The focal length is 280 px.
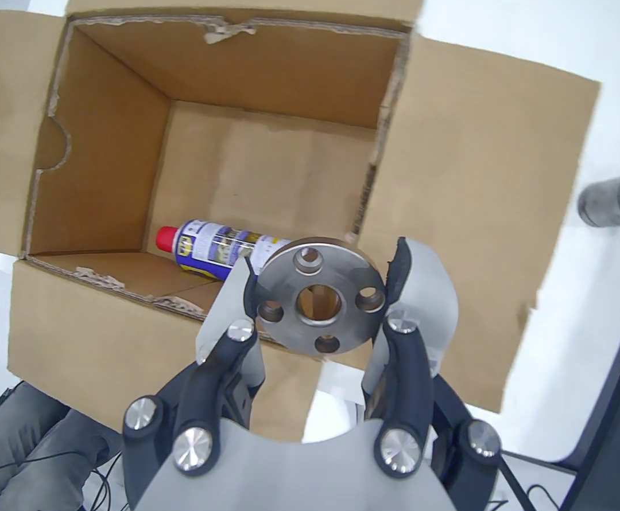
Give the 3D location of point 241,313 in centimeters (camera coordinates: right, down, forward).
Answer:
(-2.4, 2.0, 9.6)

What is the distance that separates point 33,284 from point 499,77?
406 mm

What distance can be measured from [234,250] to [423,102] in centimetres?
22.2

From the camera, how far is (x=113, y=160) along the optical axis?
0.314 metres

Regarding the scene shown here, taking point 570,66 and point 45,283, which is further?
point 570,66

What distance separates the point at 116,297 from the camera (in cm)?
22.1

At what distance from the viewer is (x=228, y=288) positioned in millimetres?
106

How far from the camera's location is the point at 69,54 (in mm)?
236

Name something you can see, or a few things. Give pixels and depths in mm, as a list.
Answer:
- round metal flange [319, 304]: 115 mm

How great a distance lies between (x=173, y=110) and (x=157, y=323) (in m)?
0.308

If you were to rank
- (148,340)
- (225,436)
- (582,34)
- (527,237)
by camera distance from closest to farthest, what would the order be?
(225,436)
(527,237)
(148,340)
(582,34)

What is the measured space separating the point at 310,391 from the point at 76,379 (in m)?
0.210

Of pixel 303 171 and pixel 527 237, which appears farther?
pixel 303 171

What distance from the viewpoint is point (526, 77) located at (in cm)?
16.3

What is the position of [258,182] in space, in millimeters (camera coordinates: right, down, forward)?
(-67, -95, 358)

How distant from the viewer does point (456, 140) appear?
17.2cm

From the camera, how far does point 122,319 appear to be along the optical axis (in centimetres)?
22.0

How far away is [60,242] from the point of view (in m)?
0.277
